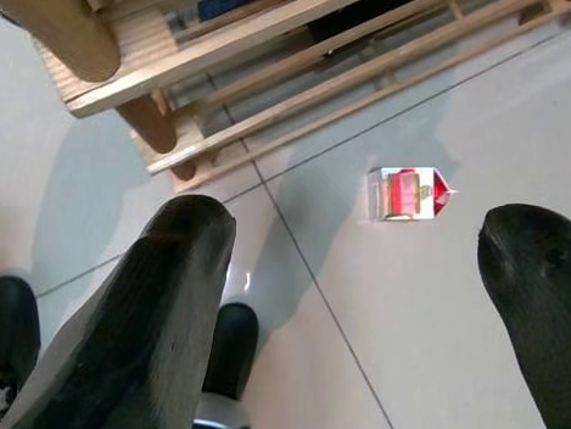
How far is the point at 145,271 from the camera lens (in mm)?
72

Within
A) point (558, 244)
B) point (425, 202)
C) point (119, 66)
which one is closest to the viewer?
point (558, 244)

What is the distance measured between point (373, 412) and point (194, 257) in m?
0.67

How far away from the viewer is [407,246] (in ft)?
2.26

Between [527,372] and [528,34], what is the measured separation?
30.49 inches

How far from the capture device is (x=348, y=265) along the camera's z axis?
68.3 cm

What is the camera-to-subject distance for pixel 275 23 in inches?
8.64

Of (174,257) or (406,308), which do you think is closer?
(174,257)

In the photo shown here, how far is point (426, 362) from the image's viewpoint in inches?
26.87

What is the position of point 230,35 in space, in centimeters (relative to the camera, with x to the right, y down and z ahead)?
(-2.5, -8.2, 21.8)

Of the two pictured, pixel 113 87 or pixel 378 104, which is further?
pixel 378 104

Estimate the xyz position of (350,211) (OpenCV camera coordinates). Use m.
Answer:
(0.093, -0.003, 0.686)

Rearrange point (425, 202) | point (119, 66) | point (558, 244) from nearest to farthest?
point (558, 244)
point (119, 66)
point (425, 202)

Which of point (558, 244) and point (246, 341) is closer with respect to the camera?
point (558, 244)

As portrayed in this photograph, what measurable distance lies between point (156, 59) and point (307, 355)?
53.3cm

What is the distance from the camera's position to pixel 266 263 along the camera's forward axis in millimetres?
676

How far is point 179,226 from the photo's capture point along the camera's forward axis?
0.09 meters

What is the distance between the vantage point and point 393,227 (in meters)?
0.69

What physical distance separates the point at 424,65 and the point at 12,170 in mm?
583

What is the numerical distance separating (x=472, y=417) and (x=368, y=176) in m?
0.37

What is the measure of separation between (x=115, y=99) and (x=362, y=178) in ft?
1.65

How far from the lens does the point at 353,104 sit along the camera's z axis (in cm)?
66.1

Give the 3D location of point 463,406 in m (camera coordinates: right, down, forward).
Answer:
(0.253, 0.272, 0.684)
